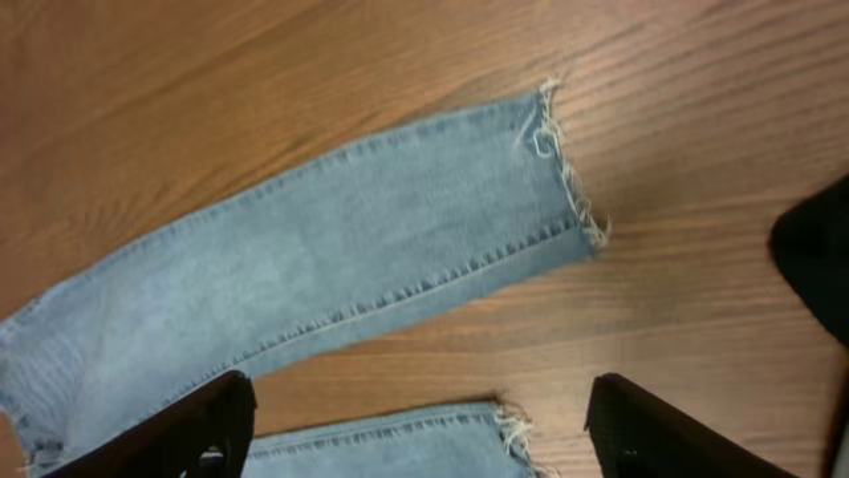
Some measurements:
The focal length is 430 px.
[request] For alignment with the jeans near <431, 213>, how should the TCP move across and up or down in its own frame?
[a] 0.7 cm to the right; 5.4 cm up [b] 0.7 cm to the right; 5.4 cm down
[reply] [b] 0.7 cm to the right; 5.4 cm down
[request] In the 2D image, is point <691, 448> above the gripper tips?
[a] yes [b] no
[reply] [b] no
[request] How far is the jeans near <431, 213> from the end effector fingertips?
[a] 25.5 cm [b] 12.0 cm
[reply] [a] 25.5 cm
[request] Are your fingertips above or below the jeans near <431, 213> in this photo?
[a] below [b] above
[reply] [a] below
